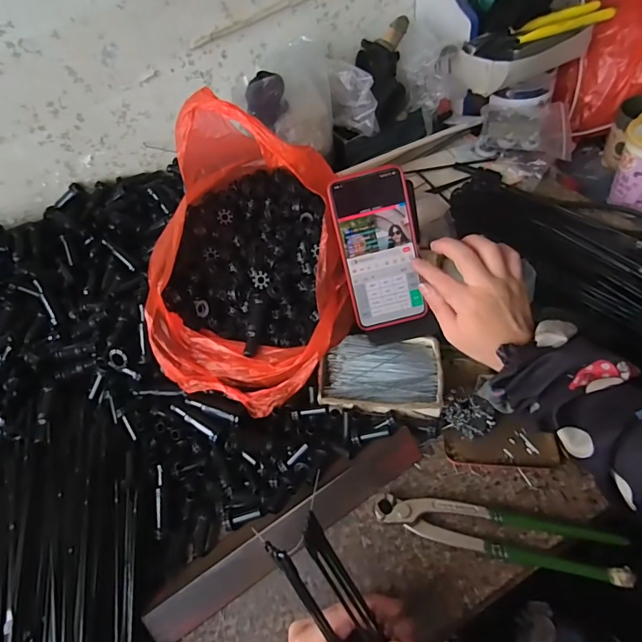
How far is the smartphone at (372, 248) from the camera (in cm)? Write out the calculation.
Opposite edges: (364, 172), (399, 324)
Physical span across the view ≈ 16.1 cm
Span in the image = √((399 - 364)² + (324 - 172)²) = 156 px
Focal length ≈ 430 px
Depth = focal length × physical span / span in the image = 430 × 16.1 / 156 = 44.4 cm
